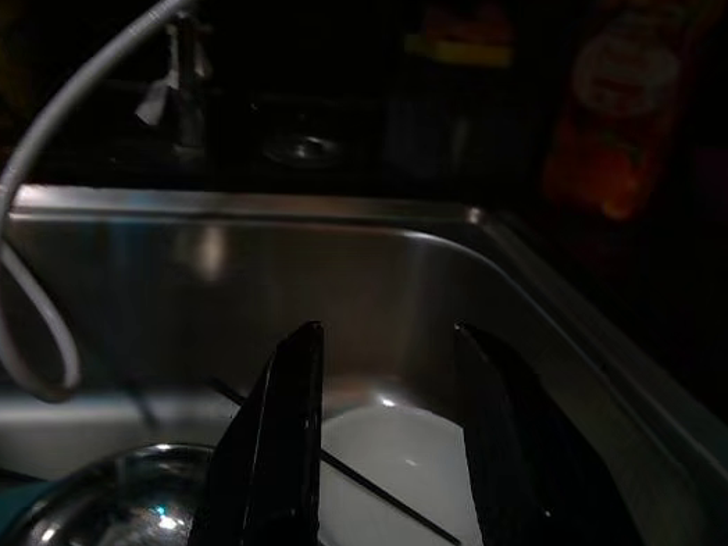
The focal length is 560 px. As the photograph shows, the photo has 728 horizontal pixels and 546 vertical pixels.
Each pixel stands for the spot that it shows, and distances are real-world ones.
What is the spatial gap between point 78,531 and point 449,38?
0.448m

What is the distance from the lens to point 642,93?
1.389 ft

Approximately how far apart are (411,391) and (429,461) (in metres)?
0.078

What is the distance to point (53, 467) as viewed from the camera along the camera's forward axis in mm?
434

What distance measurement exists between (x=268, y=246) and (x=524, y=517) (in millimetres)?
402

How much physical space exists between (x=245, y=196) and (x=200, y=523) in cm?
41.4

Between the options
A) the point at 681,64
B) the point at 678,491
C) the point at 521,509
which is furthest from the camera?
the point at 681,64

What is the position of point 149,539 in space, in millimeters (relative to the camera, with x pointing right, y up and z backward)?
(-131, -163, -339)

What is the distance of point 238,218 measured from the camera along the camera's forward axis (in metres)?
0.450

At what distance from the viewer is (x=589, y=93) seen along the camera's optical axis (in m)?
0.445

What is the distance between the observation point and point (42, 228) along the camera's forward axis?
1.368ft

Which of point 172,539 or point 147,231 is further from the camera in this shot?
point 147,231

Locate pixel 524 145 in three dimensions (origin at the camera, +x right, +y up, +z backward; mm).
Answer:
(146, 117, -511)

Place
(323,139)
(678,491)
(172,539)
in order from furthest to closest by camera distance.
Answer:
1. (323,139)
2. (172,539)
3. (678,491)

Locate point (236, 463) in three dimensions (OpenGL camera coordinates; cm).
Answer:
(-1.7, -2.5, -7.3)

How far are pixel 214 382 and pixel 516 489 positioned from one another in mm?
416

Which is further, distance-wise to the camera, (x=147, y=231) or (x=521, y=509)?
(x=147, y=231)

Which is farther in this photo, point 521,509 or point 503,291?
point 503,291

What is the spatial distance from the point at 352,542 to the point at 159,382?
21.4 cm

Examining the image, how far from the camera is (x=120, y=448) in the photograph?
1.495 feet

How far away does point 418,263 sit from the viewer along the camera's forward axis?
486mm

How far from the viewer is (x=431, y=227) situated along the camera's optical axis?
19.29 inches

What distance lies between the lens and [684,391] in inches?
11.58
